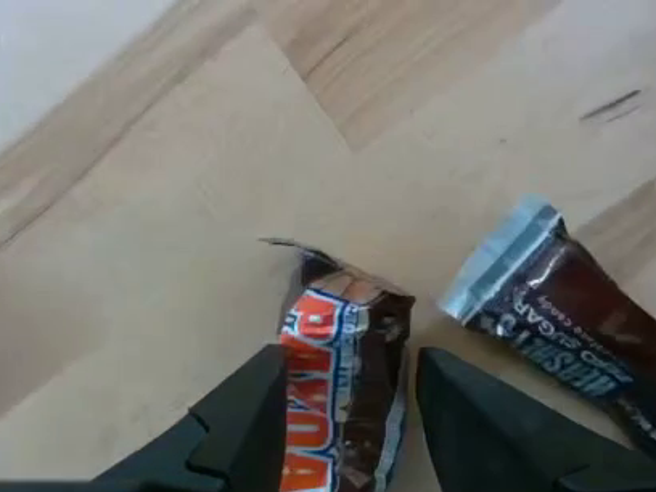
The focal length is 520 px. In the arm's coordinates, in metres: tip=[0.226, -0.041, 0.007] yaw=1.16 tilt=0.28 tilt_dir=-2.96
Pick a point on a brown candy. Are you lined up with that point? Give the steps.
Brown candy: pixel (336, 409)
Going straight down, the gripper lands at: (367, 375)
Offset right in the picture ≈ -0.006 m
Offset up in the picture ≈ -0.006 m
Picture right, in the arm's axes = (cos(yaw), sin(yaw)) = (cos(1.16), sin(1.16)) = (0.399, 0.917)
Picture up, in the arm's axes = (-sin(yaw), cos(yaw)) = (-0.917, 0.399)
Move = offset right * picture right + offset up * picture up = -0.006 * (0.399, 0.917) + (-0.006) * (-0.917, 0.399) = (0.003, -0.008) m
New position = tip + move = (0.226, -0.041) + (0.003, -0.008) = (0.229, -0.049) m
Length of the move = sqrt(0.003^2 + (-0.008)^2) = 0.009 m
Lined up (within 0.02 m)? 0.009 < 0.02, so yes
